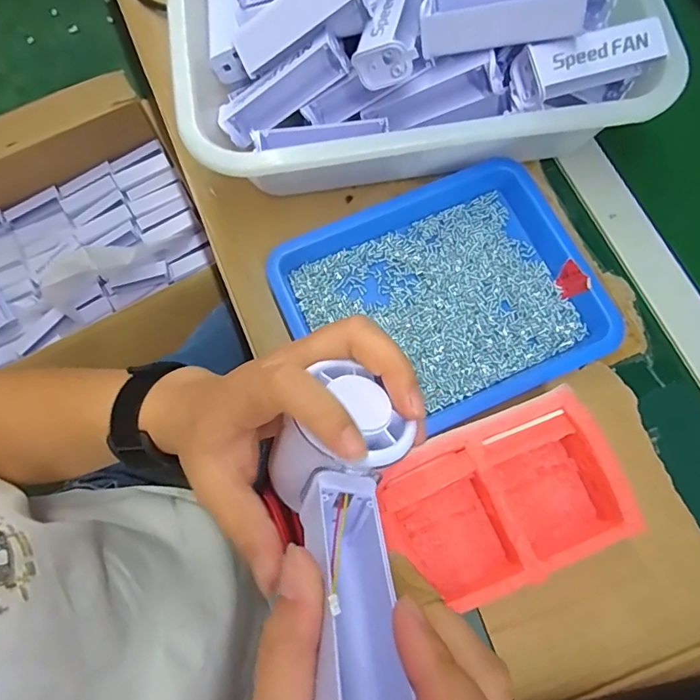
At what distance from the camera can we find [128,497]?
1.382ft

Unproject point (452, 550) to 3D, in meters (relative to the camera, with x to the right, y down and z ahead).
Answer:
(0.066, 0.128, 0.316)

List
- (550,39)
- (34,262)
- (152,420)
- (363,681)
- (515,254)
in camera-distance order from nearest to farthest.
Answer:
(363,681) → (152,420) → (550,39) → (515,254) → (34,262)

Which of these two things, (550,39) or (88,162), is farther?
(88,162)

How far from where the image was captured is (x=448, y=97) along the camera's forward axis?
14.67 inches

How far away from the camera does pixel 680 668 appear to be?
305 millimetres

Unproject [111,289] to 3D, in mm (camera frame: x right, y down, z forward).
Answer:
(-422, -107, 877)

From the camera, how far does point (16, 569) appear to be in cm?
24.5

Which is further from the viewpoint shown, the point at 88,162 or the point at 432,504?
the point at 88,162

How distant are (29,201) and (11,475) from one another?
2.477 feet

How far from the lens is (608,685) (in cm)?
30.4

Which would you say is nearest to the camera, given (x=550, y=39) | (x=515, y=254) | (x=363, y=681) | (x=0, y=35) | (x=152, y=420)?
(x=363, y=681)

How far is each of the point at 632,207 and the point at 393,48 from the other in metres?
0.234

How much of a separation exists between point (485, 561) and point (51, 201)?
958 millimetres

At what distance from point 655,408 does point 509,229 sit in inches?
6.84

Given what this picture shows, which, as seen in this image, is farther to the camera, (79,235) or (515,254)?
(79,235)

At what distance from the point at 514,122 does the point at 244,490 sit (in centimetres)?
28.8

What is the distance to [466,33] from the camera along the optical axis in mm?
328

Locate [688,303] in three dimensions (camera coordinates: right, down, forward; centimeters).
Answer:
(27.1, -3.7, 39.4)

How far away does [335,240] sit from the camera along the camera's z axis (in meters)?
0.385

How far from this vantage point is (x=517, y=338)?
370 millimetres

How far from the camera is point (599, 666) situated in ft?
1.006

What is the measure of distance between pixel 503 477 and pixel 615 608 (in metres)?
0.108
